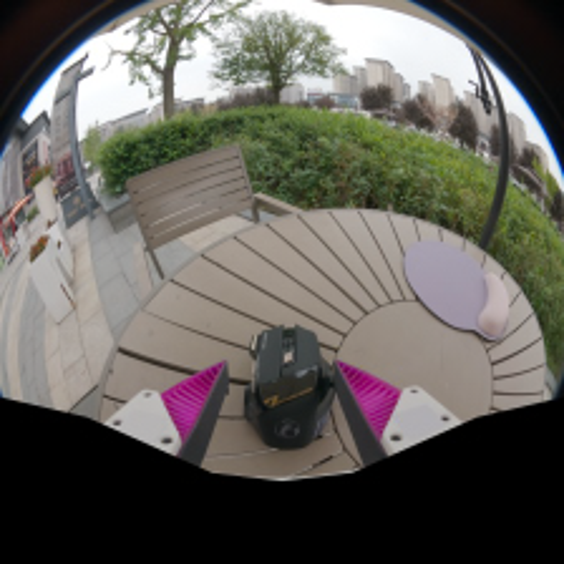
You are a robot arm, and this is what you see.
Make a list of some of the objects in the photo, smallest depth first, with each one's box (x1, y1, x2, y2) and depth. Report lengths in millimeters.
purple mouse pad: [405, 242, 506, 340], 302 mm
wooden chair: [126, 146, 300, 279], 742 mm

